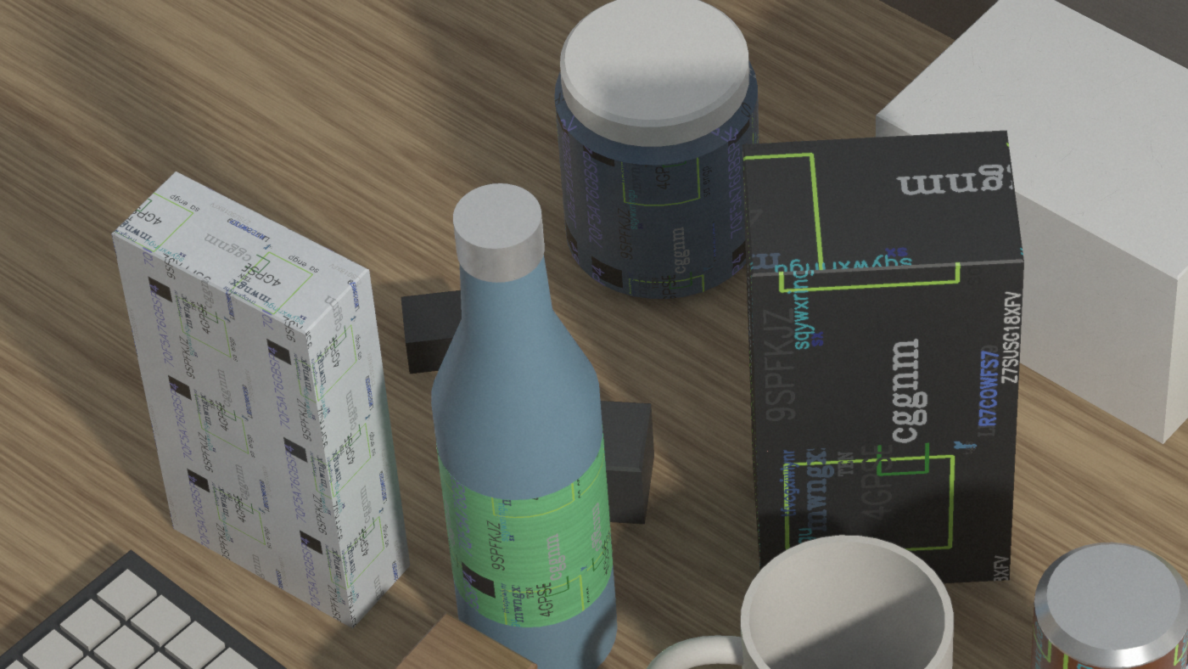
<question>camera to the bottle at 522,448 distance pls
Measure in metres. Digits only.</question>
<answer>1.39</answer>
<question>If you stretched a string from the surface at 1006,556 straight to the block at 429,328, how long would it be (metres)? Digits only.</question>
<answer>0.25</answer>
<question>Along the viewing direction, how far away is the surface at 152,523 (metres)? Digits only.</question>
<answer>1.56</answer>
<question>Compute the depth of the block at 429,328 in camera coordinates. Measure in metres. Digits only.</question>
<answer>1.59</answer>
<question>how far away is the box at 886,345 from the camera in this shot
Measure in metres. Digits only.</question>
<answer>1.41</answer>
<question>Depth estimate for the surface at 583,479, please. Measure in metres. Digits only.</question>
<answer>1.42</answer>
